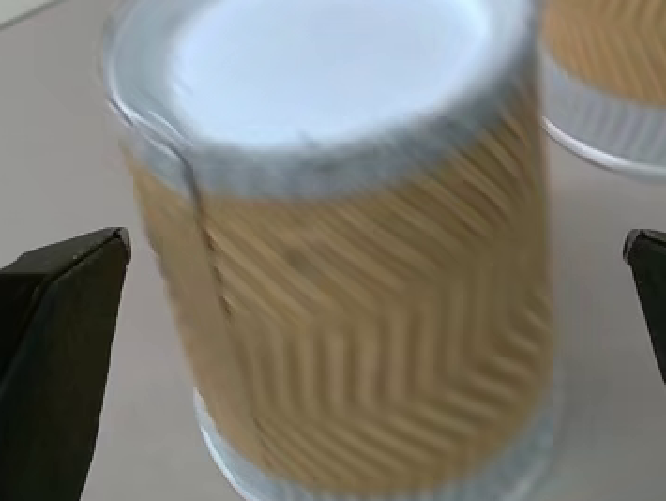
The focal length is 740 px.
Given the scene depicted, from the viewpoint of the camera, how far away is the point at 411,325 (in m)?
0.094

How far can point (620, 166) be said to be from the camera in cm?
17.7

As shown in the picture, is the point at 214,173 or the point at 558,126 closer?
the point at 214,173

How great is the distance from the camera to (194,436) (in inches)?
5.71

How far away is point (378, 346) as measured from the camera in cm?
9.5

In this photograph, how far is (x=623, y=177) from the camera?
6.88 inches

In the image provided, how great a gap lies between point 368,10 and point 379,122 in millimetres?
22

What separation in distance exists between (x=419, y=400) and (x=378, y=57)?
0.047 m

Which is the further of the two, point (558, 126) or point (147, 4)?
point (558, 126)

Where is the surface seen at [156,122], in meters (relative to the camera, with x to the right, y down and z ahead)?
(-0.021, -0.015, 0.085)

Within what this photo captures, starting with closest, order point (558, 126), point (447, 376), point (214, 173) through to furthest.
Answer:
1. point (214, 173)
2. point (447, 376)
3. point (558, 126)

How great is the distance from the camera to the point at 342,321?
0.301 feet

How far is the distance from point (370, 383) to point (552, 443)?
5.3cm

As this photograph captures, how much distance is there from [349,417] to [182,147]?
4.6 centimetres

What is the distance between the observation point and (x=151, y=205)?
0.306 ft

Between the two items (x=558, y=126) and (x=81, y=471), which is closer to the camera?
(x=81, y=471)

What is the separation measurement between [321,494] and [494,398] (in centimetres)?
3.2

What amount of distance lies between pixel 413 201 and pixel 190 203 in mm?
25

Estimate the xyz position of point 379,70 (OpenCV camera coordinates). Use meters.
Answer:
(0.005, -0.021, 0.086)

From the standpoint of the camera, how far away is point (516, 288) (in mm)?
103

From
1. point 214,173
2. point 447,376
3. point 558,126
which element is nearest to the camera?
point 214,173

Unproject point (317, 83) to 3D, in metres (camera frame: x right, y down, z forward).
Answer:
(-0.002, -0.020, 0.086)

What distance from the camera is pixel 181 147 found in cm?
8.1
